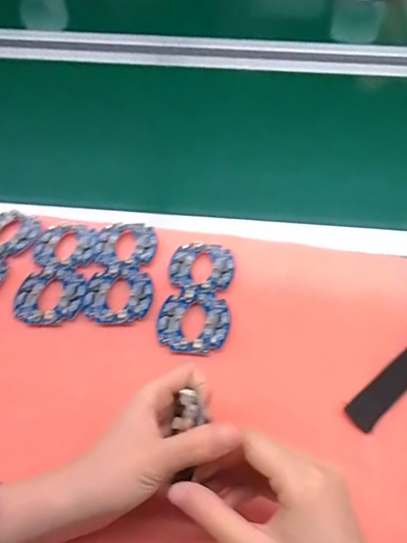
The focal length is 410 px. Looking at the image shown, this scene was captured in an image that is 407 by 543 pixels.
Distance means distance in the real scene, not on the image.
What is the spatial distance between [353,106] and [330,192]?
21.6cm

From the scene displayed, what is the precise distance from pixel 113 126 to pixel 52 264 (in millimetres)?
691

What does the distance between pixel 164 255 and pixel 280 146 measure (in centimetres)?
74.7

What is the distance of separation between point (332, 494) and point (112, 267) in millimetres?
285

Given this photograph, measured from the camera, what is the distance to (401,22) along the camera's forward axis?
1.324 meters

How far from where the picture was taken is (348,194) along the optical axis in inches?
42.68

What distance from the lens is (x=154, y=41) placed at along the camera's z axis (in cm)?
84.8

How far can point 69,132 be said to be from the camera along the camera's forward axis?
0.972 m

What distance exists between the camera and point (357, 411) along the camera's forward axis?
325 mm

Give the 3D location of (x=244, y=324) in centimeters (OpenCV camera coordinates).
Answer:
(3.8, 4.9, 37.6)

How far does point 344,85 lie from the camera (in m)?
0.966

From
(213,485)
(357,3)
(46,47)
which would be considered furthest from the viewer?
(357,3)

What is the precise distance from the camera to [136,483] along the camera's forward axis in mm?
234

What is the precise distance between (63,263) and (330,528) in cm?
32.9

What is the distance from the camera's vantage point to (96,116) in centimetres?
97.2

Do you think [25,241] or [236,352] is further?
[25,241]

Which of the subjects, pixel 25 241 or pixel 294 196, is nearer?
pixel 25 241

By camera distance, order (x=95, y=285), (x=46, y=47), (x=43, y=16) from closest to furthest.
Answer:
(x=95, y=285) < (x=46, y=47) < (x=43, y=16)

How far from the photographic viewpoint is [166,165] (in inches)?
43.98

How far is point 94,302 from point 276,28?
129.3 centimetres

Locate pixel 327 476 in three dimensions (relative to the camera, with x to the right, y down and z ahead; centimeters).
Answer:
(6.6, 10.8, 21.4)

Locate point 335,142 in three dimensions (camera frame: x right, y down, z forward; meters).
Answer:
(0.340, -0.331, 1.044)
